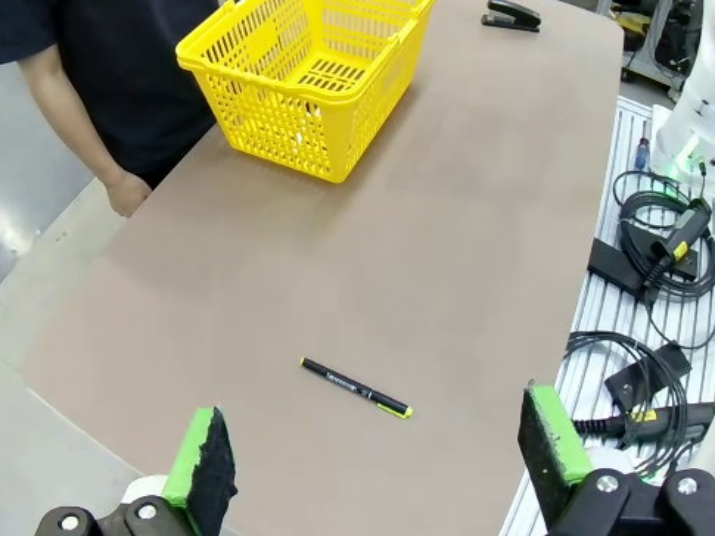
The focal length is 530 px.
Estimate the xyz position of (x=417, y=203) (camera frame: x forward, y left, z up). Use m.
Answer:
(0.718, -0.082, 0.087)

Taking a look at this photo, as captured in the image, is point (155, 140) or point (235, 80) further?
point (155, 140)

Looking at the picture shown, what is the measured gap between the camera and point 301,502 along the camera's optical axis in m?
0.51

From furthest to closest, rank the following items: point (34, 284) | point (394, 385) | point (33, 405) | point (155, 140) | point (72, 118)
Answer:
point (34, 284) → point (33, 405) → point (155, 140) → point (72, 118) → point (394, 385)

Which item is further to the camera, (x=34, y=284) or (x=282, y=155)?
(x=34, y=284)

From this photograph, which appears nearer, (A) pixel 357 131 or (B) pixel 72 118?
(A) pixel 357 131

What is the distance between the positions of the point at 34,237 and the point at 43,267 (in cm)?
19.6

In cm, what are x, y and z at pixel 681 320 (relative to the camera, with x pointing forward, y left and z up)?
(77.5, -54.1, -9.1)

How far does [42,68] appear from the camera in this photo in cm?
65.2

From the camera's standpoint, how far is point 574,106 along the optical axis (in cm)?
83.8

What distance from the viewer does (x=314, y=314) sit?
24.65 inches

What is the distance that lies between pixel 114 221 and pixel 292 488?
5.242ft

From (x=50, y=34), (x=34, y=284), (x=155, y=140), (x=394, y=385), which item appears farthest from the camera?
(x=34, y=284)

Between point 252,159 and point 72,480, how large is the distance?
1.15 meters

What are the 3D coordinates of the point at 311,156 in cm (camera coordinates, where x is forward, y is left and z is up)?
(68.5, 5.9, 14.5)

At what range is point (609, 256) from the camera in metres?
0.83

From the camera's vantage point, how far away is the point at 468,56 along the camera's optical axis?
910 mm

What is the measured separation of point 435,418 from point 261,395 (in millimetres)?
191

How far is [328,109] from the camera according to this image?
57.6cm

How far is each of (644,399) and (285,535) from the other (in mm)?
533

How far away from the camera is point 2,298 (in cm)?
164.0

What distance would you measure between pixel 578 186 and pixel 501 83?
0.25 m

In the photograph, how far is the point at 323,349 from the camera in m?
0.60
